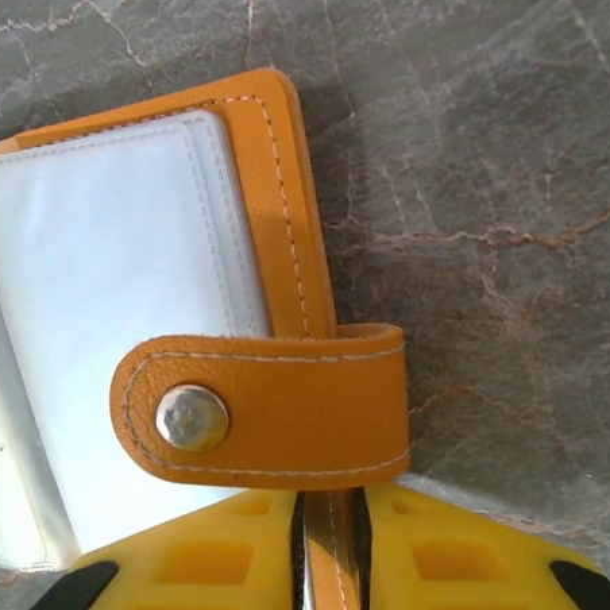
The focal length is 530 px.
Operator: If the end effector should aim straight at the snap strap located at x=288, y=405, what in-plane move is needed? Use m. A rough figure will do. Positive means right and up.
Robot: (-0.01, 0.03)
